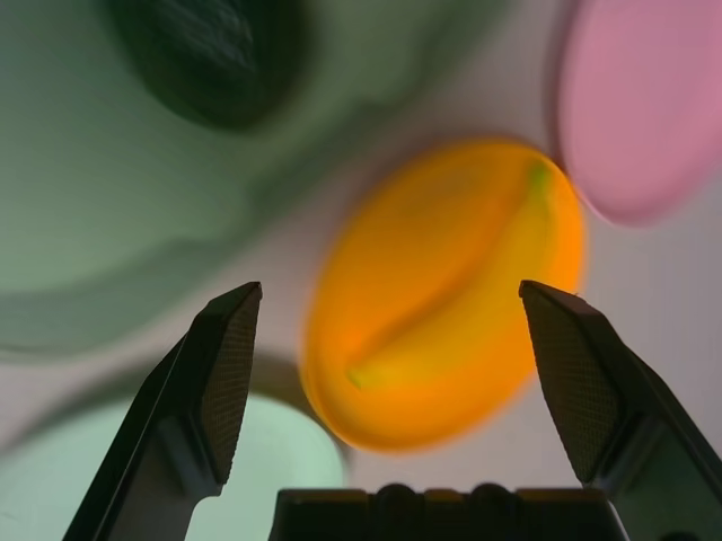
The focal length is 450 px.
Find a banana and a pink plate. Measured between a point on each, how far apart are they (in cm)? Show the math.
Banana: pixel (445, 338), depth ≈ 27.2 cm
Pink plate: pixel (640, 89), depth ≈ 25.9 cm
Difference across the image ≈ 18.7 cm
Depth difference = 27.2 − 25.9 = 1.3 cm
Total distance = √(difference across the image² + depth difference²) = √(18.7² + 1.3²) = 18.7 cm
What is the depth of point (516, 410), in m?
0.332
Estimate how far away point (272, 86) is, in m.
0.175
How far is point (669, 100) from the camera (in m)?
0.273
